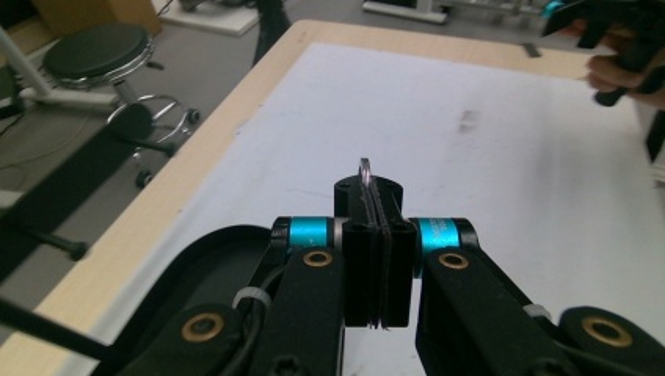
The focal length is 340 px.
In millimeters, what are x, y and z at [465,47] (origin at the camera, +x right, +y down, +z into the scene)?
(236, -251, 605)

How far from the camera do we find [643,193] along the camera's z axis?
0.378 metres

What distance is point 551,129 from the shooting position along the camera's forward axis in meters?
0.447

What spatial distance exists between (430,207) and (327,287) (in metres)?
0.336

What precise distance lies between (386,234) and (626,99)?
1.894ft

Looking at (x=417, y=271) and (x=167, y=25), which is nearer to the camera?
(x=417, y=271)

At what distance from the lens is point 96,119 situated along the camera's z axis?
1.556 m

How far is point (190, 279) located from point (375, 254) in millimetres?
306

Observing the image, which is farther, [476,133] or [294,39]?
[294,39]

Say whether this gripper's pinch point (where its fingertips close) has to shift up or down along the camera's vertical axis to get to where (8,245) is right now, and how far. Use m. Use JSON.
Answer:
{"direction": "down", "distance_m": 0.020}

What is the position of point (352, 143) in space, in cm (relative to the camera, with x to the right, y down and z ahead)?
(2.6, -5.9, 45.1)

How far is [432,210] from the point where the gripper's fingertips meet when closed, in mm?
283

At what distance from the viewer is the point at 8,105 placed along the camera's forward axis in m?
1.594

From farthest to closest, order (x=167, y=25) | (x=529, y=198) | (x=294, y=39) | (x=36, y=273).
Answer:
(x=167, y=25)
(x=36, y=273)
(x=294, y=39)
(x=529, y=198)

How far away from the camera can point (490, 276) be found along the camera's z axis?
0.066m

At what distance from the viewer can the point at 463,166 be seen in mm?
415

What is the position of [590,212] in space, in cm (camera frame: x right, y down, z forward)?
(27.9, 2.6, 36.6)

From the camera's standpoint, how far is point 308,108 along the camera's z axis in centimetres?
50.1

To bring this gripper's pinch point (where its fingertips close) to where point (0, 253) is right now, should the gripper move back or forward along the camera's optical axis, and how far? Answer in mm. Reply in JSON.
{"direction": "forward", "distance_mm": 44}

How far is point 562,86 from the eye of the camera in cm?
50.1

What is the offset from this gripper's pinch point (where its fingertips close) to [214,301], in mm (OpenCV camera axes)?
(-123, 102, 212)

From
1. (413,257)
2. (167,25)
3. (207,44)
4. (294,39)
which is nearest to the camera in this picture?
(413,257)

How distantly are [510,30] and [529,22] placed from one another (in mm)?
147

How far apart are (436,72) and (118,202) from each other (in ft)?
4.027

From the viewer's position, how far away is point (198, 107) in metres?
1.534

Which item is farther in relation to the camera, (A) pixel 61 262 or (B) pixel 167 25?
(B) pixel 167 25

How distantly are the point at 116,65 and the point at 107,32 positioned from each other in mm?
201
